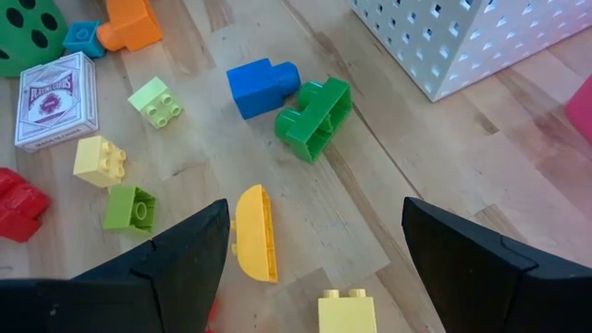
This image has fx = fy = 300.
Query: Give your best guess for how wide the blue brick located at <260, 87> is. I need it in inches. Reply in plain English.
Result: My estimate is 2.3 inches.
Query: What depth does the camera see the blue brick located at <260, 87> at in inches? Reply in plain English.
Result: I'd estimate 9.7 inches.
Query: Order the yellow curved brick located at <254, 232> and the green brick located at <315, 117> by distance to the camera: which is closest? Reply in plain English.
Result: The closer one is the yellow curved brick.
